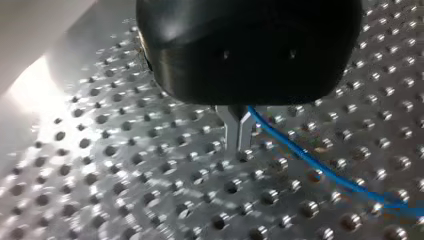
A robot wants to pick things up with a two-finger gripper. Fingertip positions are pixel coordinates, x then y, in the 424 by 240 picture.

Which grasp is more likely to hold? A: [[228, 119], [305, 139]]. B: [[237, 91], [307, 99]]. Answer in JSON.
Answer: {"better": "A", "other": "misses"}

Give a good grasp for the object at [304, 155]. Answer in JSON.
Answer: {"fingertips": [[245, 175], [281, 97]]}

